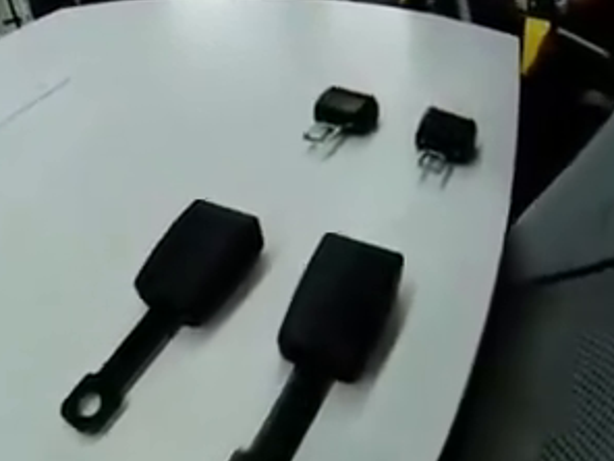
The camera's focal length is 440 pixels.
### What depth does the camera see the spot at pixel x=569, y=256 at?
It's 0.236 m away.

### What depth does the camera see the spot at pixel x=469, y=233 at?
It's 0.297 m away.

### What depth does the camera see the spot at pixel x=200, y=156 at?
It's 0.364 m away.

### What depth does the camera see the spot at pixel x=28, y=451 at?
It's 0.176 m away.

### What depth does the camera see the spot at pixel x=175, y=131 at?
It's 0.399 m away.

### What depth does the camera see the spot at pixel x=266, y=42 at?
It's 0.570 m away.

